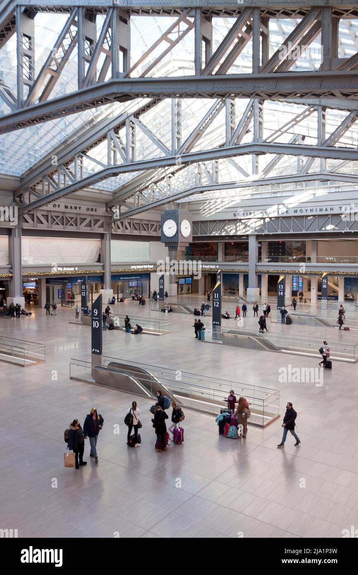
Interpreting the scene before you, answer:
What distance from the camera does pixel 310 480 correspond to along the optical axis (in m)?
9.11

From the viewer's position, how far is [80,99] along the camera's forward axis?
12.0m

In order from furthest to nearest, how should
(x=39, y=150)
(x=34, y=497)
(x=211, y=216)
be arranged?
(x=211, y=216)
(x=39, y=150)
(x=34, y=497)

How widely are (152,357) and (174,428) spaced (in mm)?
9958

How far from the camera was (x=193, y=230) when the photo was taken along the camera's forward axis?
53.8 meters

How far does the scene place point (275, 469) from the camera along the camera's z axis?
959 cm

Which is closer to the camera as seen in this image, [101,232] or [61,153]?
[61,153]

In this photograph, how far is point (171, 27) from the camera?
983 centimetres

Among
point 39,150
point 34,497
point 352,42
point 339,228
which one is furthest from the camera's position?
point 339,228

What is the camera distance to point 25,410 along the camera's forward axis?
1327 centimetres

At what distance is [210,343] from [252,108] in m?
13.1

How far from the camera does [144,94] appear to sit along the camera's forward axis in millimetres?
10961

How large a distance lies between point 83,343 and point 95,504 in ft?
54.3

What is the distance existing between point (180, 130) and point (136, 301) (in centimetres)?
2686

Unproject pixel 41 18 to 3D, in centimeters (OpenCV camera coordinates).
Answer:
(-588, -1145, 1778)

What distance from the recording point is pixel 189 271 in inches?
2201

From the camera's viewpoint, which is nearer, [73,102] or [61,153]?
[73,102]

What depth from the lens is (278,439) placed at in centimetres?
1133

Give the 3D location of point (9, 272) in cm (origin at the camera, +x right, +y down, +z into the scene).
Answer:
(-1463, -127, 3597)

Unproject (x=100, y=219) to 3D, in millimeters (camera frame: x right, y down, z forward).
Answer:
(-8316, -7219, 44281)

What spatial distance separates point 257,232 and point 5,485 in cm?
4224

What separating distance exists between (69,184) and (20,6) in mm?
19576
